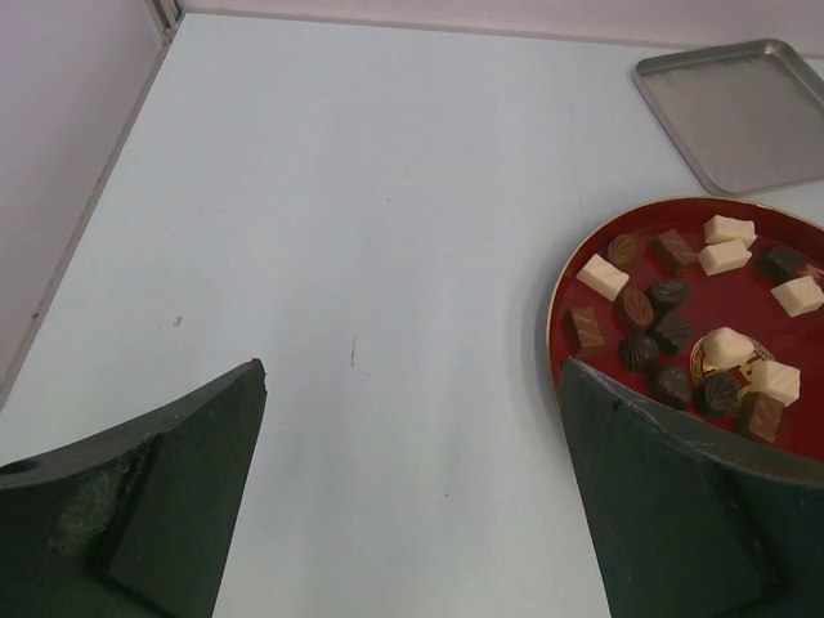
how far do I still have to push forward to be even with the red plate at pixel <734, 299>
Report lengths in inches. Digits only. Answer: 7.2
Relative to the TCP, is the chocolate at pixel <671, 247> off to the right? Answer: yes
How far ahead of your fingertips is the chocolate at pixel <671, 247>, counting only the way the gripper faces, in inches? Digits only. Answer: 8.7
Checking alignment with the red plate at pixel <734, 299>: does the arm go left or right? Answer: right
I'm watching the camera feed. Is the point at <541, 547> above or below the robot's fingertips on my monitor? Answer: below
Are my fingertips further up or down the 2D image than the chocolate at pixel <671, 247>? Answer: down
